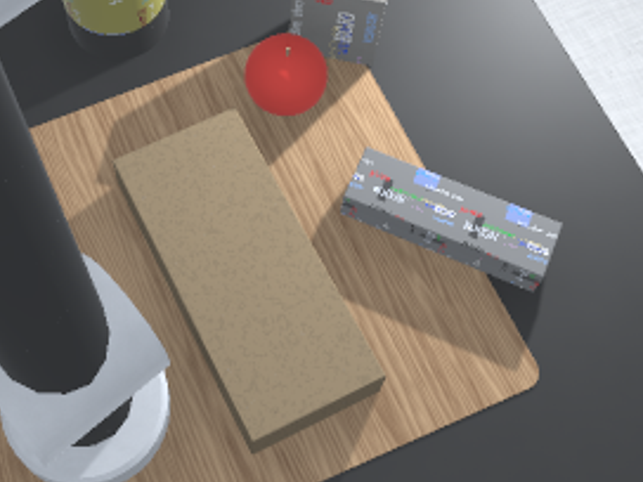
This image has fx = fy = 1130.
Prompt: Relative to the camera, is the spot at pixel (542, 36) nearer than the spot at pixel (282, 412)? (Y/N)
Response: N

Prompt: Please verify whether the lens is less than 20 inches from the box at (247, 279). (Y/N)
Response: N

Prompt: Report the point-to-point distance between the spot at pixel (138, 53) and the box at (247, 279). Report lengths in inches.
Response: 9.6

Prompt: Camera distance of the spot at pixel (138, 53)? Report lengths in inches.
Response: 37.5

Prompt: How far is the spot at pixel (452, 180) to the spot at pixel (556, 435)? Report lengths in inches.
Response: 8.1

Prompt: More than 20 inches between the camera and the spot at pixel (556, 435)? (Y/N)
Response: Y

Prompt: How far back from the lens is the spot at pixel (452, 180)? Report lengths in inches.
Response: 35.0

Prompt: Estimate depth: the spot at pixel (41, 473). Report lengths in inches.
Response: 30.9

